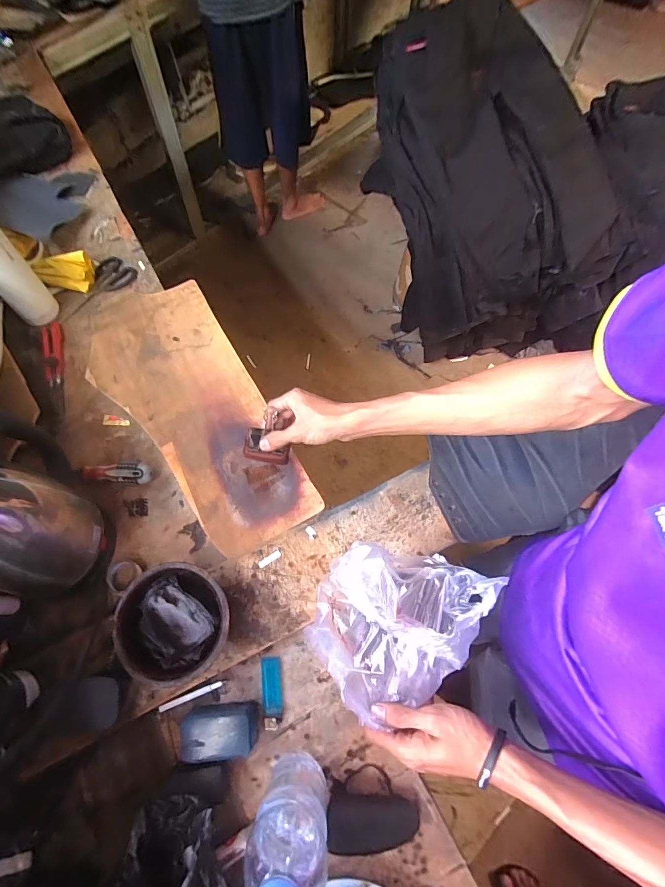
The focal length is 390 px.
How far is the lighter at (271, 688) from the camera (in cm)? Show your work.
Edge pixels: (271, 655), (273, 729)
Physical span ≈ 9.4 cm
Span in pixels = √((273 − 271)² + (729 − 655)²) = 74 px
Depth = focal length × physical span ÷ span in pixels = 390 × 9.4 ÷ 74 = 49.5 cm
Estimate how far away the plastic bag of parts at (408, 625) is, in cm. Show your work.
Edge pixels: (445, 558), (360, 723)
Physical span ≈ 19.1 cm
Span in pixels = √((445 − 360)² + (723 − 558)²) = 186 px
Depth = focal length × physical span ÷ span in pixels = 390 × 19.1 ÷ 186 = 40.0 cm
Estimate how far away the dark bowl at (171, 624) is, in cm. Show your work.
Edge pixels: (171, 562), (171, 687)
Physical span ≈ 15.9 cm
Span in pixels = 687 − 562 = 125 px
Depth = focal length × physical span ÷ span in pixels = 390 × 15.9 ÷ 125 = 49.6 cm
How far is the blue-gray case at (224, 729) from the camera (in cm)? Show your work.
Edge pixels: (179, 733), (259, 733)
Physical span ≈ 9.5 cm
Span in pixels = 259 − 179 = 80 px
Depth = focal length × physical span ÷ span in pixels = 390 × 9.5 ÷ 80 = 46.3 cm
